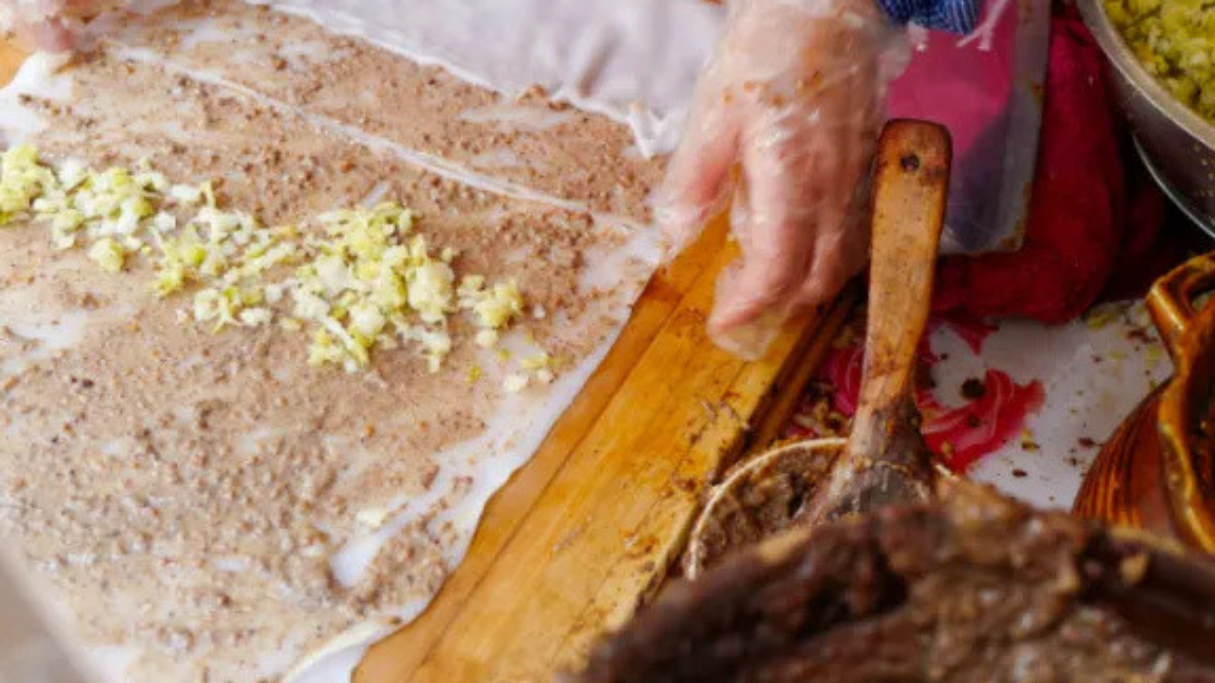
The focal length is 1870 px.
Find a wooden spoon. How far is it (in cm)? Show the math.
Position in the image: (886, 379)
Opposite edges: (696, 574), (945, 132)
Apparent size = √((945 - 696)² + (574 - 132)²) = 507 px
Real size ≈ 21.4 cm
Depth = focal length · real size / apparent size = 1870 · 21.4 / 507 = 78.9 cm
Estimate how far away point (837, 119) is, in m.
0.870
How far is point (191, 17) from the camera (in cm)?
104.6
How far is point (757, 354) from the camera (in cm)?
88.6
